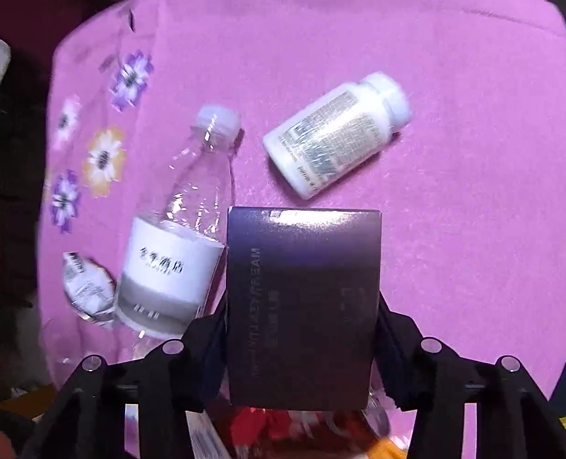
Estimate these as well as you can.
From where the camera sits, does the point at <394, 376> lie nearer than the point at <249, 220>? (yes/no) Yes
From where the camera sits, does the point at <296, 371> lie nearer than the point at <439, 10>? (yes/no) Yes
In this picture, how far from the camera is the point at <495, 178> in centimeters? It's 15.1 cm away.
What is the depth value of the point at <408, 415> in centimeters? 16.2 cm or so.
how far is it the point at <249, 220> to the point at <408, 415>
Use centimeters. About 18.5 cm.
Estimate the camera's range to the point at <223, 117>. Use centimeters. 18.5 cm from the camera.
